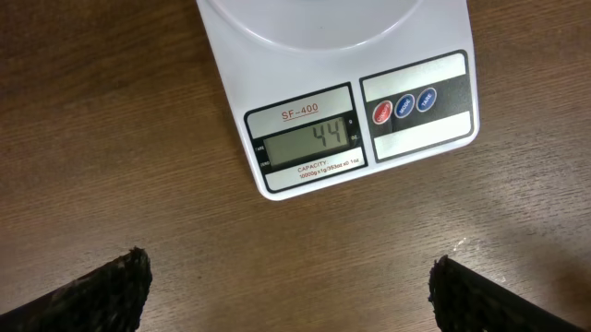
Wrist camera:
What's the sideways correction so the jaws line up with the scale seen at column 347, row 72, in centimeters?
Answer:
That's 3.2 cm right.
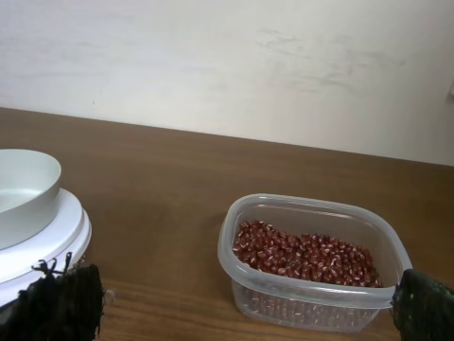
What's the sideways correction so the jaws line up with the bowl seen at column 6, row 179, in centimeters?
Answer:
That's 26.2 cm left.
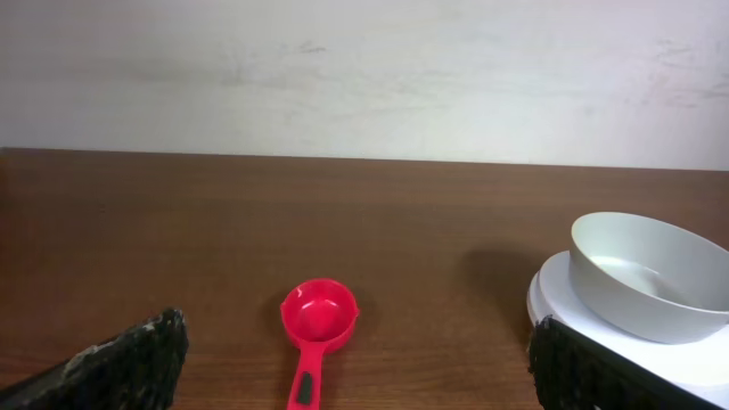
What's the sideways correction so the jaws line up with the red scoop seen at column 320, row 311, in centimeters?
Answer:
That's 3.7 cm left.
